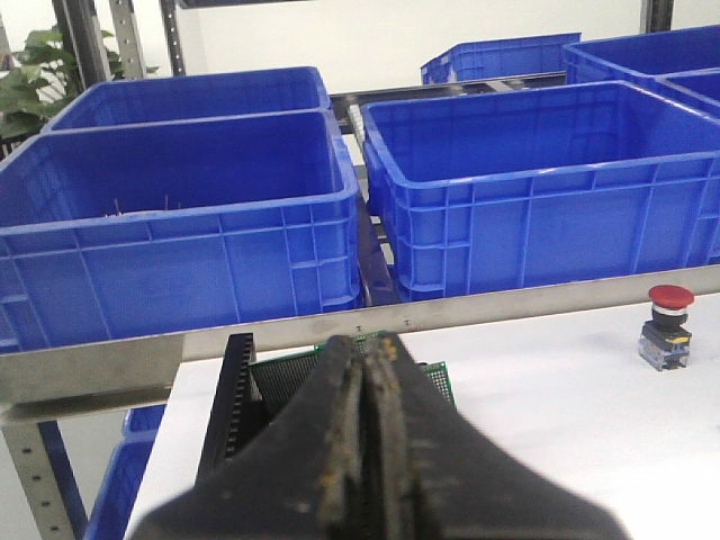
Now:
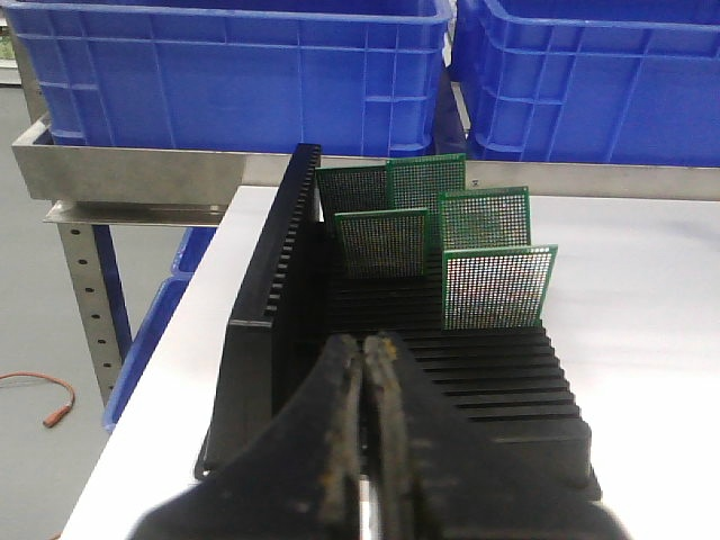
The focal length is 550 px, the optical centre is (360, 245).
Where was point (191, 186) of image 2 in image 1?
[132, 371]
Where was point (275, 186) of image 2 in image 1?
[216, 357]
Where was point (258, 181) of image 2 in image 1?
[198, 355]
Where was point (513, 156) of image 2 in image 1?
[437, 294]
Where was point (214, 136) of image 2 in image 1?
[149, 321]
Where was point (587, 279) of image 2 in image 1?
[520, 419]
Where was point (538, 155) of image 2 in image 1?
[459, 289]
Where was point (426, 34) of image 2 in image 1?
[338, 206]
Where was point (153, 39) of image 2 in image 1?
[79, 248]
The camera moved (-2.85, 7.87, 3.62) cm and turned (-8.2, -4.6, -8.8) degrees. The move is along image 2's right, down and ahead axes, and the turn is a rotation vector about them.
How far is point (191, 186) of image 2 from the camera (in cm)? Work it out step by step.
Same point in image 1: (132, 371)
Lens distortion: small
With the camera's turn undone = (132, 371) rotated by (8.2, 4.6, 8.8) degrees = (176, 257)
Disparity in y = 257 - 186 = 71 px
Pixels from centre = 257 - 245 = 12 px
Depth = (focal length * move down - pixels from centre * move ahead) / disparity = (550 * 7.87 - 12 * 3.62) / 71 = (4328.5 - 43.44) / 71 = 4285.06 / 71 = 60.4 cm
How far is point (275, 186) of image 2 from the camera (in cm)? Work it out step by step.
Same point in image 1: (216, 357)
Lens distortion: small
With the camera's turn undone = (216, 357) rotated by (8.2, 4.6, 8.8) degrees = (255, 257)
Disparity in y = 257 - 186 = 71 px
Pixels from centre = 257 - 245 = 12 px
Depth = (focal length * move down - pixels from centre * move ahead) / disparity = (550 * 7.87 - 12 * 3.62) / 71 = (4328.5 - 43.44) / 71 = 4285.06 / 71 = 60.4 cm
